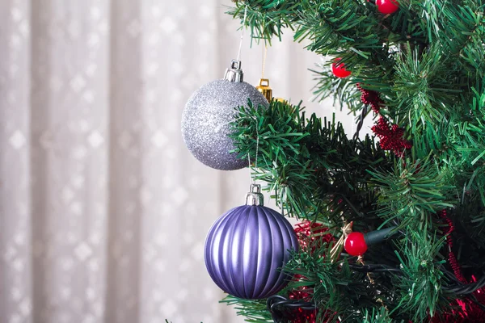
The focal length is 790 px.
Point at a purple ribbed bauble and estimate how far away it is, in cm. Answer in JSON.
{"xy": [250, 249], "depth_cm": 49.3}
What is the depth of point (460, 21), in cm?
43.8
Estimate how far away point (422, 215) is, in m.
0.454
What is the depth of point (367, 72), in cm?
49.6
